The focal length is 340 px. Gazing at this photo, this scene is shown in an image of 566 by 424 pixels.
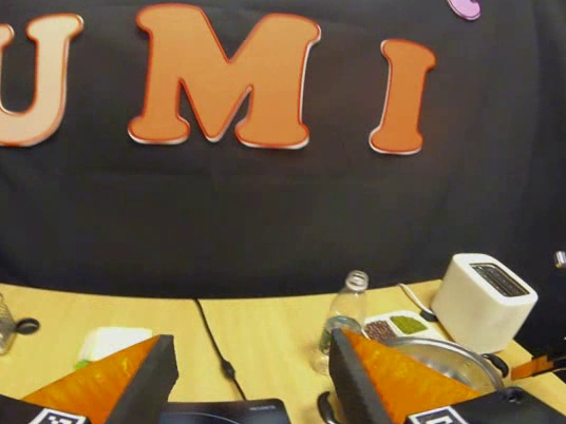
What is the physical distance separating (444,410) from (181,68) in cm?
60.5

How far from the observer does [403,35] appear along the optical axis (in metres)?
0.575

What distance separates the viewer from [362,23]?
0.549 m

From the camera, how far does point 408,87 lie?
624 millimetres

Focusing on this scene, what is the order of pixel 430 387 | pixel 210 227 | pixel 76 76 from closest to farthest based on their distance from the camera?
pixel 430 387
pixel 76 76
pixel 210 227

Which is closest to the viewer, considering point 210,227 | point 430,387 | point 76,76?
point 430,387

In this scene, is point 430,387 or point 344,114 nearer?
point 430,387

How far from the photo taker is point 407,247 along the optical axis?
2.690 feet

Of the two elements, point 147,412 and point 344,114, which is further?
point 344,114

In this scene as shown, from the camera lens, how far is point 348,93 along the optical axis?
60.6cm

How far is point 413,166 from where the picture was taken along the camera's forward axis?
2.324ft

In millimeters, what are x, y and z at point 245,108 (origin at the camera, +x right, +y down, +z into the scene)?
(-65, -213, 581)

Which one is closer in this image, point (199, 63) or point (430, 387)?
point (430, 387)

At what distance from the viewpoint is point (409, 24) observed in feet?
1.860

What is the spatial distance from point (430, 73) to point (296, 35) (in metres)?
0.310

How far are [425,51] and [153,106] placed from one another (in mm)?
565

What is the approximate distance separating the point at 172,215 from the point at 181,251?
3.84 inches

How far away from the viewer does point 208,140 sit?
58.9 cm

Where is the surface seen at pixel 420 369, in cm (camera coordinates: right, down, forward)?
(5.4, 6.9, 10.8)

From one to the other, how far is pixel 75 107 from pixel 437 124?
29.47 inches

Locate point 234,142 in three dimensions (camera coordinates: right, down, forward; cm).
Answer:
(-8.7, -14.4, 60.1)

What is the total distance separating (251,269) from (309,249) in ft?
0.453

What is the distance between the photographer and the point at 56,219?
58.3 cm
